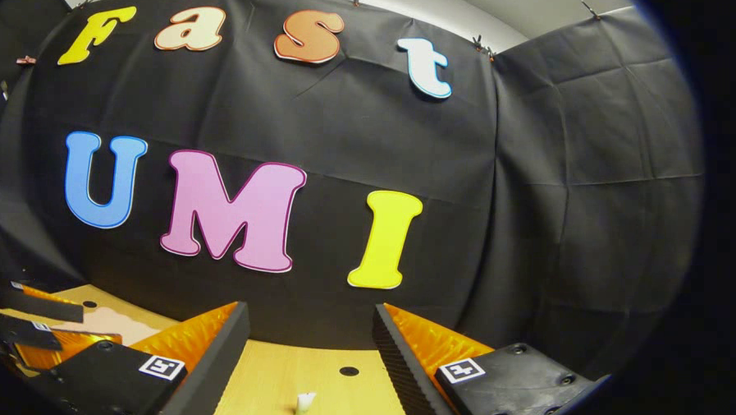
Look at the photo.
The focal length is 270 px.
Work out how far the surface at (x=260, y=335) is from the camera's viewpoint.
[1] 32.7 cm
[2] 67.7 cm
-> [2] 67.7 cm
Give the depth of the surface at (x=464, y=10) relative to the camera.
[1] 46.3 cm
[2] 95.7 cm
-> [2] 95.7 cm
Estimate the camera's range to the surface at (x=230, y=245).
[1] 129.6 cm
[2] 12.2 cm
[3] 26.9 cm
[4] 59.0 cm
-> [4] 59.0 cm
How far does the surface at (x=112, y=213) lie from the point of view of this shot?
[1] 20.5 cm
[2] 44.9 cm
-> [2] 44.9 cm
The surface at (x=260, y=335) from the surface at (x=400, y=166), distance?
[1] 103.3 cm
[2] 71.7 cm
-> [2] 71.7 cm
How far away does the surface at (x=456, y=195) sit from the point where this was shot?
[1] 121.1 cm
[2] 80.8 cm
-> [2] 80.8 cm
